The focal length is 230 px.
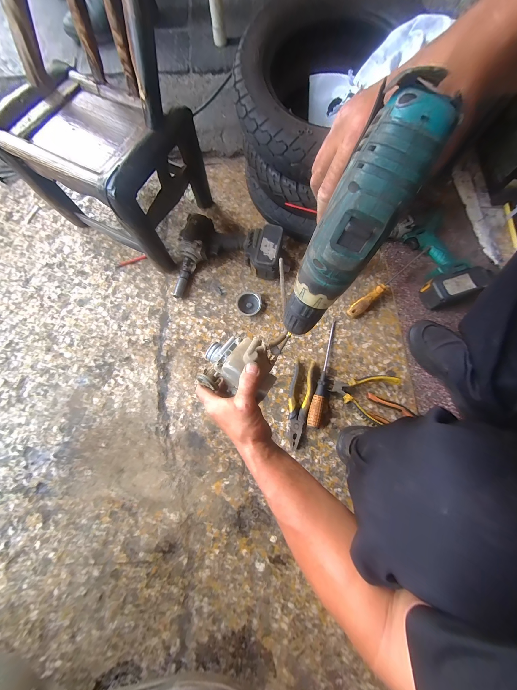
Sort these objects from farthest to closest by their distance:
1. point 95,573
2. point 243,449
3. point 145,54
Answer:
point 95,573 > point 145,54 > point 243,449

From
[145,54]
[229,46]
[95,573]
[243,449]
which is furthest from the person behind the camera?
[229,46]

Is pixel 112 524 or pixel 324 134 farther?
pixel 112 524

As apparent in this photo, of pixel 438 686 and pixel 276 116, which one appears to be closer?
pixel 438 686

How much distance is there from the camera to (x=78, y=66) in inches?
24.86

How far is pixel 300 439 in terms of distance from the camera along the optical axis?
505 mm

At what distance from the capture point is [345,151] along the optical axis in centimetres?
16.8

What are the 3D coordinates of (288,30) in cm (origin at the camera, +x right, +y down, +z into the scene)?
(5.9, -62.8, 45.6)

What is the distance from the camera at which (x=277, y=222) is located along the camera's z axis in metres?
0.566

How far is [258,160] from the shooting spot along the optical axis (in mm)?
481

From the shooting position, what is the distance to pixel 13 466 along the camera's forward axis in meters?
0.503

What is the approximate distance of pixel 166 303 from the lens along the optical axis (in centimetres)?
58.2

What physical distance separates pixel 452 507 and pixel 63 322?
0.763m

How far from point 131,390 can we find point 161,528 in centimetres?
29.8

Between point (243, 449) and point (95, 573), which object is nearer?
point (243, 449)

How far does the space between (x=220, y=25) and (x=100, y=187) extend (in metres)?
0.628

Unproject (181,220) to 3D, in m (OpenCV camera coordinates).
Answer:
(-0.213, -0.344, 0.633)

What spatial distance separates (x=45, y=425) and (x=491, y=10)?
823mm

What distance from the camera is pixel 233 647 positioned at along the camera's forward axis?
16.75 inches

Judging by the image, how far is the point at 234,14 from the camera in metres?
0.656

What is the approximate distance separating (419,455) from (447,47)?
10.37 inches

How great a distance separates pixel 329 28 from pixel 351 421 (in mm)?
803

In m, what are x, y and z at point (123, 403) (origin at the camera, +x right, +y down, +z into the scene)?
(-0.313, 0.135, 0.531)
